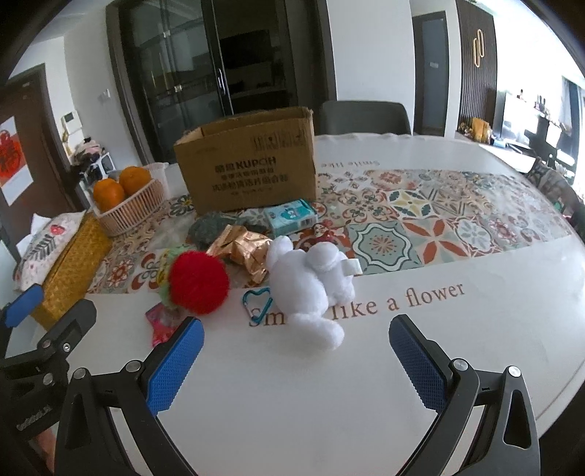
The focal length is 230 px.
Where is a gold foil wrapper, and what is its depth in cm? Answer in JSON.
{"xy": [241, 249], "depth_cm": 27.8}
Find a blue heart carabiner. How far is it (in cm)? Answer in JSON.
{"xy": [257, 304], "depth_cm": 26.4}
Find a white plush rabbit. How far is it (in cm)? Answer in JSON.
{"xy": [314, 290], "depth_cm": 21.3}
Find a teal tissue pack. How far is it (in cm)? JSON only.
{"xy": [291, 218], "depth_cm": 32.9}
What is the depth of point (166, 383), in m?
0.066
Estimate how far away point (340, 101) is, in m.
0.697
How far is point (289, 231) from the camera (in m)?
0.337
